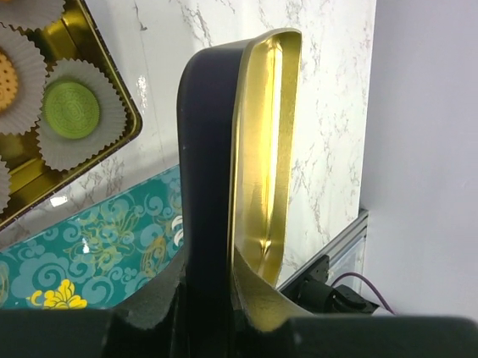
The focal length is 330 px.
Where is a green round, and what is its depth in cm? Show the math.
Location: (69, 104)
Endpoints: (71, 81), (71, 139)
Span in pixels = 139 − 81 = 58 px
Actual span ≈ 4.5 cm
Depth = focal length × actual span ÷ span in pixels = 330 × 4.5 ÷ 58 = 25.6 cm
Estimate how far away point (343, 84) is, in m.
0.590
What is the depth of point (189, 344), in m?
0.105
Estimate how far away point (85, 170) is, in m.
0.244
